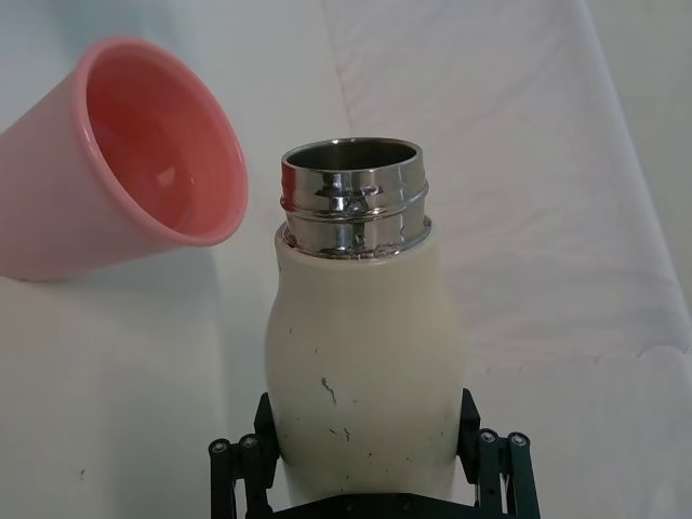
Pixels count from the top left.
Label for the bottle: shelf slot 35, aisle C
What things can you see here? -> There is a pink cup, a cream bottle with a shiny metal neck, pale cloth and a black gripper.
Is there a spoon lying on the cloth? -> No, there's no spoon.
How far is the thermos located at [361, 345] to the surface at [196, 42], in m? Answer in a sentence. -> Taking depth into account, the thermos located at [361, 345] and the surface at [196, 42] are 0.285 meters apart.
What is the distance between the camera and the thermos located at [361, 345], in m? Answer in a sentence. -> The range from the camera to the thermos located at [361, 345] is 0.118 meters.
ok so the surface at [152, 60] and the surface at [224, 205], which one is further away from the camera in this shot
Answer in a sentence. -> Of the two, the surface at [152, 60] and the surface at [224, 205], the farther is the surface at [224, 205].
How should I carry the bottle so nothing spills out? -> Keep it upright, since it's open.
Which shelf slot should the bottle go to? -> Slot 35
